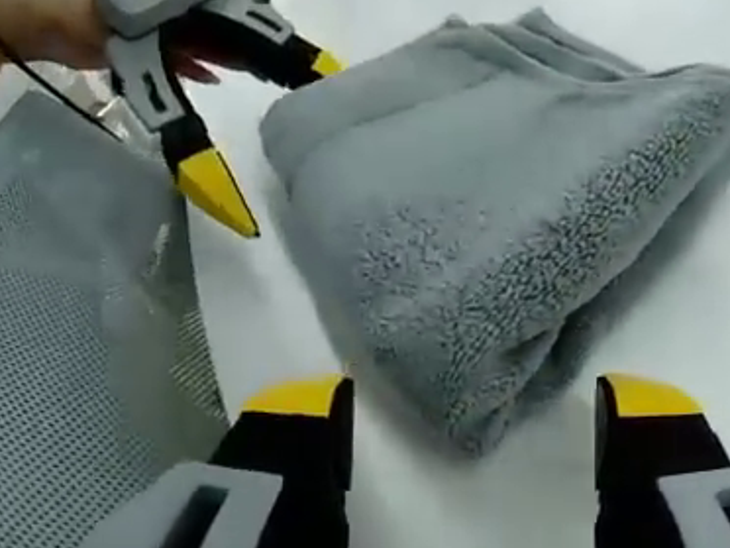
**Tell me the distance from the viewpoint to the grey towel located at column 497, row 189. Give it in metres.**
0.13 metres or so.

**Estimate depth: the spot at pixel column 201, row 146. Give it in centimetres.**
About 19 centimetres.

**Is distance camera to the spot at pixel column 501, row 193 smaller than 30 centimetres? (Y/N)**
Y

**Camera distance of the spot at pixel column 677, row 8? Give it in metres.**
Roughly 0.21 metres from the viewpoint.

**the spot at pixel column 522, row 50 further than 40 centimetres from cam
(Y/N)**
N

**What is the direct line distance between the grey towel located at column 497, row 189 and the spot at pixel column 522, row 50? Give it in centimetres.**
I'd say 10 centimetres.

